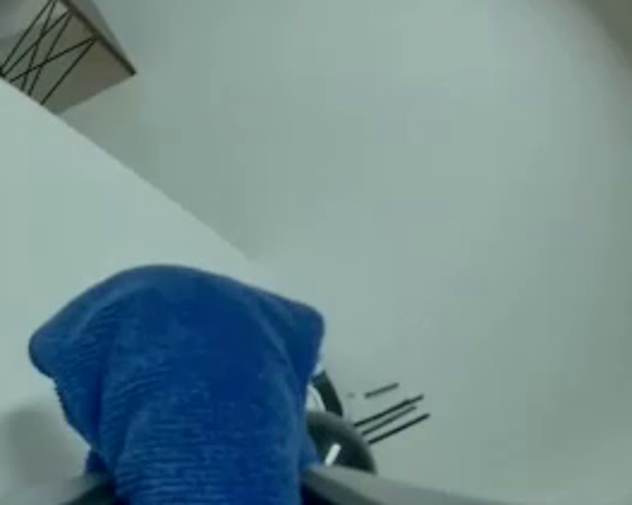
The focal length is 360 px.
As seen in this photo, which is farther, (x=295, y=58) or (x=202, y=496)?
(x=295, y=58)

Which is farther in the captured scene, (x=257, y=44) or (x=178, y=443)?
(x=257, y=44)

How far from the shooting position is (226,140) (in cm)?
116.9

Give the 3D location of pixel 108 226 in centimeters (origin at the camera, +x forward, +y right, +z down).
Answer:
(26.2, -16.6, -2.5)

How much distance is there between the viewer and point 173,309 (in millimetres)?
92

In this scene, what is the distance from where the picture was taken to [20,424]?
0.311 ft

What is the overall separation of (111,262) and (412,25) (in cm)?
137.3

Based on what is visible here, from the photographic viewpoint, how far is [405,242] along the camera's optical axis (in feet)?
3.595

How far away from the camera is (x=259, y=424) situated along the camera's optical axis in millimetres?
84

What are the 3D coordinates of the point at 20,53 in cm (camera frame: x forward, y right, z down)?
(120.9, -127.8, -99.5)

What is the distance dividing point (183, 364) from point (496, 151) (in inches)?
49.08

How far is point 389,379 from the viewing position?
102.7 centimetres

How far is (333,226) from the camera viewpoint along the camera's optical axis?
1113 mm

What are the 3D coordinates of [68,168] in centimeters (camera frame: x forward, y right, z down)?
(24.3, -19.4, -7.4)

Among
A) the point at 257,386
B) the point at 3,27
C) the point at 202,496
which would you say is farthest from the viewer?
the point at 3,27

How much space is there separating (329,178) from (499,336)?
670 mm

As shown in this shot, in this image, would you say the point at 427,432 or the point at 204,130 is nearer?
the point at 427,432

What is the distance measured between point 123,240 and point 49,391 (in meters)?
0.179

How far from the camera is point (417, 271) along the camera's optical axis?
1.078 metres

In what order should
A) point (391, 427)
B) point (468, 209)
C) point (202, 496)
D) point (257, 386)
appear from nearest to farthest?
point (202, 496)
point (257, 386)
point (391, 427)
point (468, 209)

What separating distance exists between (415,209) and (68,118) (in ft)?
4.434

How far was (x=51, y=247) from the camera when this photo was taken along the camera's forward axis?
0.173 meters

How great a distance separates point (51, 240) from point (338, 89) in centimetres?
116.5
